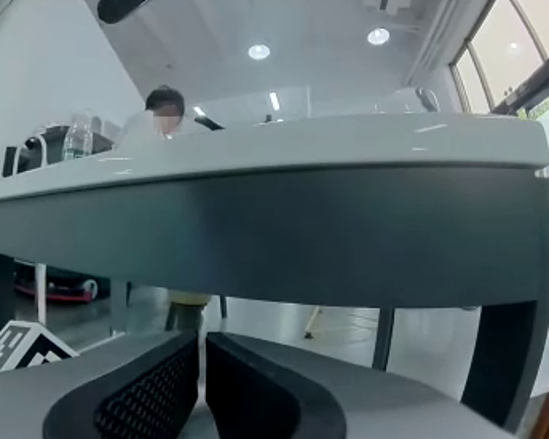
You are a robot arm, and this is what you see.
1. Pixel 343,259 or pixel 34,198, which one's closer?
Of pixel 34,198 and pixel 343,259, the one in front from the camera's view is pixel 343,259.
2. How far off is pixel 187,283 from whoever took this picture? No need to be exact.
The range from the camera to pixel 187,283 is 6 inches.
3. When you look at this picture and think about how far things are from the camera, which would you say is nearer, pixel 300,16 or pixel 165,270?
Looking at pixel 300,16 and pixel 165,270, the camera sits closer to pixel 165,270.
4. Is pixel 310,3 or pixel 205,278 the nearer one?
Comparing how far pixel 310,3 and pixel 205,278 are from the camera, the nearer is pixel 205,278.
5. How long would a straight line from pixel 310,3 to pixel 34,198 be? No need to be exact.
distance from pixel 310,3 to pixel 34,198 is roughly 248 inches
